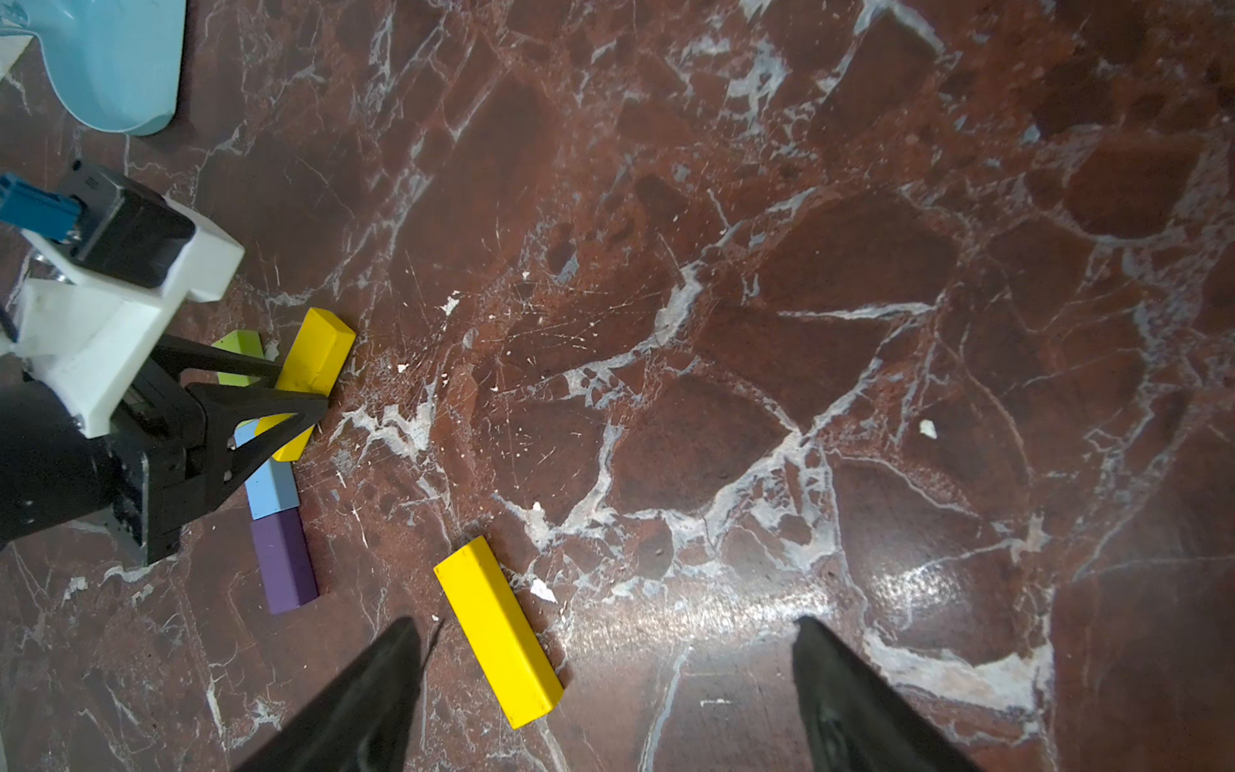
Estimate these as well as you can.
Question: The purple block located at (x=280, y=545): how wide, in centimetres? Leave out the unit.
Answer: 3.3

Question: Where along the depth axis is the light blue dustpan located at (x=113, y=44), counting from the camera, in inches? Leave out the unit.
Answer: 13.9

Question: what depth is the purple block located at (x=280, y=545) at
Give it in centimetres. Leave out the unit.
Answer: 28.9

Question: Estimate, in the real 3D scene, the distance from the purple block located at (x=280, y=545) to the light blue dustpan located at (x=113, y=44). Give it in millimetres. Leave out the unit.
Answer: 409

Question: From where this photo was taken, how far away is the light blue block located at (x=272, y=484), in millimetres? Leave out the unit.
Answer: 290

